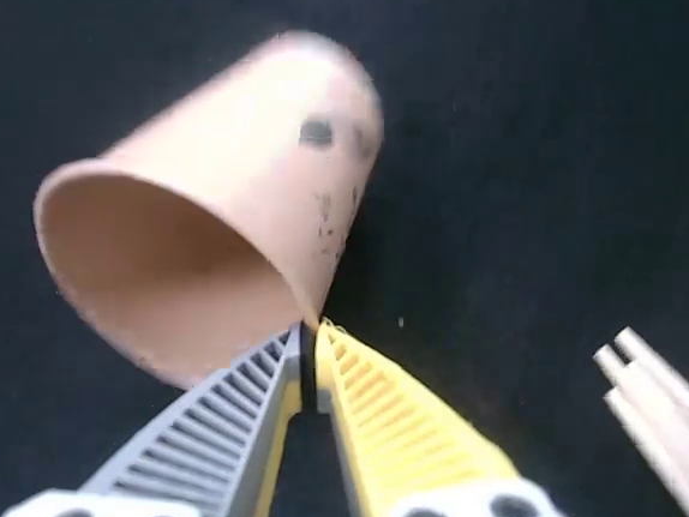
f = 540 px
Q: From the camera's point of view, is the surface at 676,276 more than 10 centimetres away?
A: Yes.
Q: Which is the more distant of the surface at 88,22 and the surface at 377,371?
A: The surface at 88,22.
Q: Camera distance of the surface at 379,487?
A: 8.3 centimetres.
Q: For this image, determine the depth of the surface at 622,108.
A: 20.9 centimetres.
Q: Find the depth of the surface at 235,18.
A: 23.2 centimetres.
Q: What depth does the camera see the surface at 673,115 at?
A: 20.7 centimetres.
